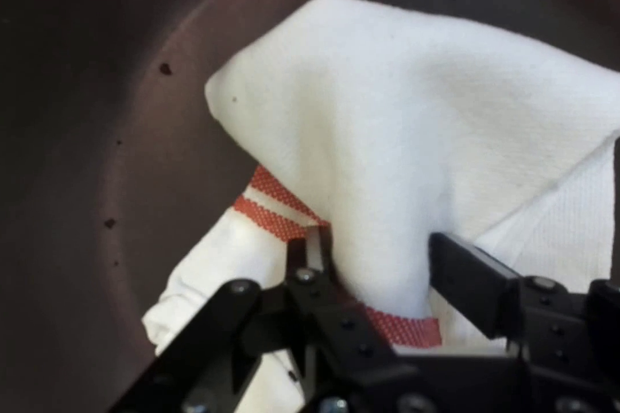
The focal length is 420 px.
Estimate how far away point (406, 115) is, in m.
0.133
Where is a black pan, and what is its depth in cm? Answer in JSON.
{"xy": [179, 143], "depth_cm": 16.9}
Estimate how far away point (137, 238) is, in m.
0.180
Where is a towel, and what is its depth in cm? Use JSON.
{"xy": [391, 115], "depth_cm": 13.2}
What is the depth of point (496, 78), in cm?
13.2
